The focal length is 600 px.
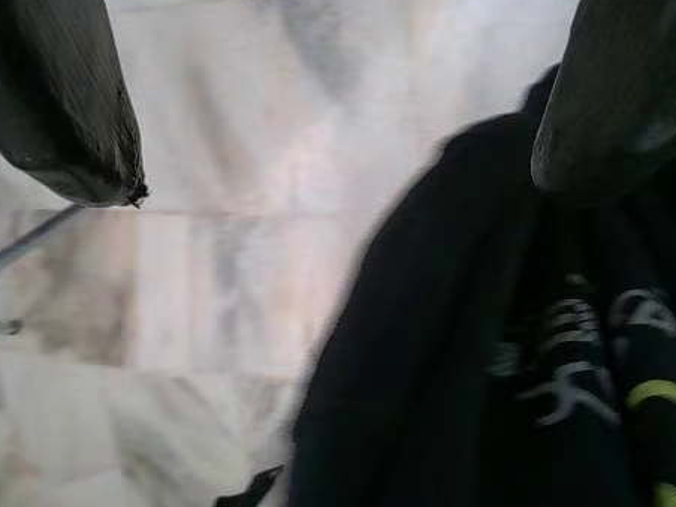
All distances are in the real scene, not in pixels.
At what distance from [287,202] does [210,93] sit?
20.3cm

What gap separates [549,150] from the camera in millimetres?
94

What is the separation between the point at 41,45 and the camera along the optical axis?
6.2 centimetres

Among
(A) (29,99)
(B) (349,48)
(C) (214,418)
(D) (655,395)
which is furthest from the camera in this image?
(C) (214,418)

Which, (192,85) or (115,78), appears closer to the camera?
(115,78)

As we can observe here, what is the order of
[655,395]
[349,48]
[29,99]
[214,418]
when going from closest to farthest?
1. [29,99]
2. [655,395]
3. [349,48]
4. [214,418]

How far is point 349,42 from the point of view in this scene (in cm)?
80.3

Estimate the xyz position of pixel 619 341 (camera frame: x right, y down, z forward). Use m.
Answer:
(0.058, 0.018, 0.124)

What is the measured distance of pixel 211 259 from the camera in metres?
0.975

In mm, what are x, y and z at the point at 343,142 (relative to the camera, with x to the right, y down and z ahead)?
(7, -156, 843)

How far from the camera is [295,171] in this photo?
2.888 feet

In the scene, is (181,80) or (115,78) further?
(181,80)

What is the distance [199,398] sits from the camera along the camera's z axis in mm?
1069

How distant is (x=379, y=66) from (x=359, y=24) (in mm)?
61

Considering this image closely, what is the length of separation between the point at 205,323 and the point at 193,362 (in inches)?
3.41

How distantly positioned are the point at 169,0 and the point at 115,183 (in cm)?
90.2

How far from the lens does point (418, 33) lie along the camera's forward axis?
2.522ft

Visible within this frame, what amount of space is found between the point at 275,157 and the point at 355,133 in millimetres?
130

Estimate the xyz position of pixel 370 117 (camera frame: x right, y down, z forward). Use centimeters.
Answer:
(4.3, -18.7, 82.0)

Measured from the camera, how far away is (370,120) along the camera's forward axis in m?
0.822

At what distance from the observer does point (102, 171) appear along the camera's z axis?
81mm

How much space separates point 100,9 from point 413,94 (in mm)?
747

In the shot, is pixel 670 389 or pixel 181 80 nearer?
pixel 670 389
